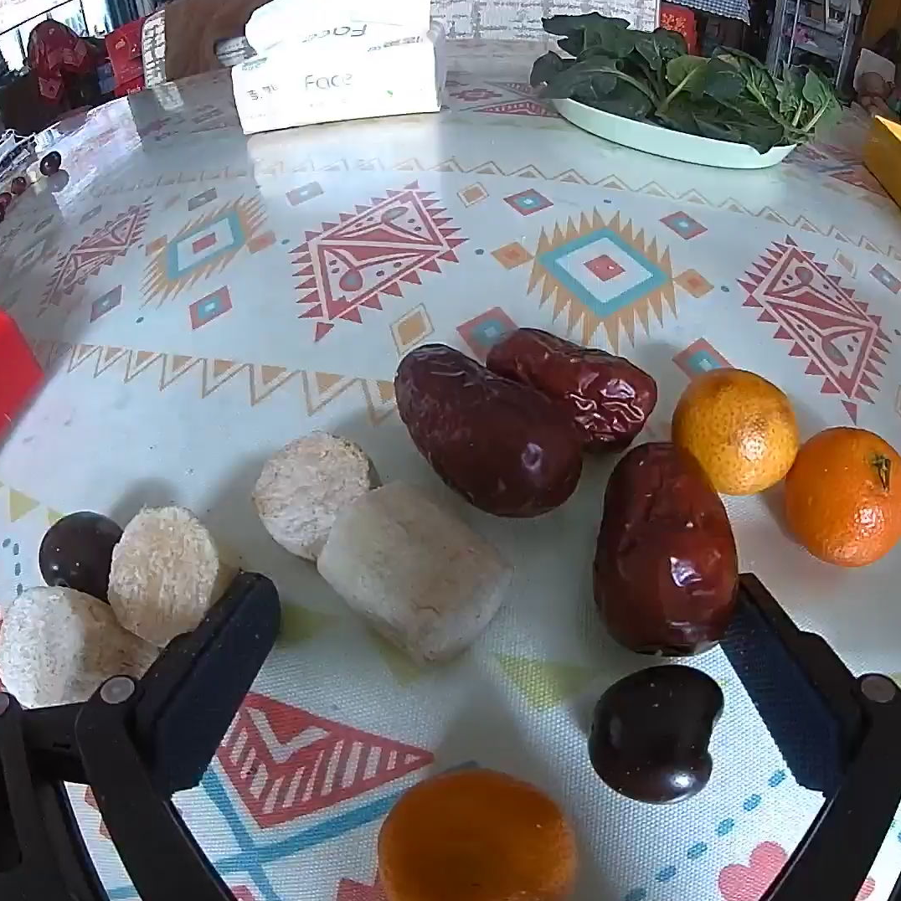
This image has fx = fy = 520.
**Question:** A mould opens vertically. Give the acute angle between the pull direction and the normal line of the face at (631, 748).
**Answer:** ~28 deg.

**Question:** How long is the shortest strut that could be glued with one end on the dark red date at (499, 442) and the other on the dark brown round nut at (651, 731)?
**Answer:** ~0.039 metres.

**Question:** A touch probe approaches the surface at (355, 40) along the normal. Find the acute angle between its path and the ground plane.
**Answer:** ~63 deg.

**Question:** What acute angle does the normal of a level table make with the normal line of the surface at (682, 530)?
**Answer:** ~7 deg.

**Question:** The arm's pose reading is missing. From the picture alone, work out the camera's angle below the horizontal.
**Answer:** ~56 deg.

